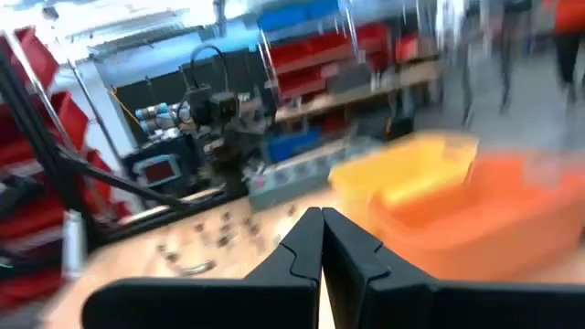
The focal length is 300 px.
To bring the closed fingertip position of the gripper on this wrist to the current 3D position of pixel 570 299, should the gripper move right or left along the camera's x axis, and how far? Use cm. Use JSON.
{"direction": "right", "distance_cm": 2.3}

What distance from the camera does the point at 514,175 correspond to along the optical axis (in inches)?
14.45

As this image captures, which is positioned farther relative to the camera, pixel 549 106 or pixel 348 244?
pixel 549 106

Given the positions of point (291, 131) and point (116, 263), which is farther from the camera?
point (291, 131)

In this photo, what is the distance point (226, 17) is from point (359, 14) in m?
1.581

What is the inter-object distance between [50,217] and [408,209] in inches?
66.96

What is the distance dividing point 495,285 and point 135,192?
0.774 m

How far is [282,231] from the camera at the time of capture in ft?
1.713

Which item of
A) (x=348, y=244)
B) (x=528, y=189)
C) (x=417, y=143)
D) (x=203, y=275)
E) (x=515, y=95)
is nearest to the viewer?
(x=348, y=244)

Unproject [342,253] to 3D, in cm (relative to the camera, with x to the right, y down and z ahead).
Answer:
(1.2, 2.2, 7.6)

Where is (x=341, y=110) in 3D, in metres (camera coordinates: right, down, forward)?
(0.518, -0.610, 3.252)

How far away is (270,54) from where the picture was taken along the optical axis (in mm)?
3356

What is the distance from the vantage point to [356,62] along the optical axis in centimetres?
303.2

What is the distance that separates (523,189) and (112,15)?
4236mm

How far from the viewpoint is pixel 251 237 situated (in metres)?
0.537

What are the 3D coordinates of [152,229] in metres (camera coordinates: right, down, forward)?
(-0.345, 0.156, 0.719)

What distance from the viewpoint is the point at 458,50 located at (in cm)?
346.1

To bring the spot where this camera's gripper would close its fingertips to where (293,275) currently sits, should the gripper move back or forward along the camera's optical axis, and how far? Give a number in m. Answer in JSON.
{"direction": "back", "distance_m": 0.050}

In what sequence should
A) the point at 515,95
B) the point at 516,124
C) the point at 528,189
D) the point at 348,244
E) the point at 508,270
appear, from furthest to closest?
the point at 515,95 > the point at 516,124 > the point at 528,189 > the point at 508,270 > the point at 348,244

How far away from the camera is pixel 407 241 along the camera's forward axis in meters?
0.275

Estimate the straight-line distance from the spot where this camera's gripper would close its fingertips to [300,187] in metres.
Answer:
0.533

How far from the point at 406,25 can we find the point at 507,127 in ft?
5.354

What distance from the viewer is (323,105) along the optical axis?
3040mm

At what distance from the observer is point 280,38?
3.357 m

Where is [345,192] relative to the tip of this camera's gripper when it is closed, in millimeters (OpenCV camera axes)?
(62, 18, 305)

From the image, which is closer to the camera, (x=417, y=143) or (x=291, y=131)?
(x=417, y=143)

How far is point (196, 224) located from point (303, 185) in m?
0.259
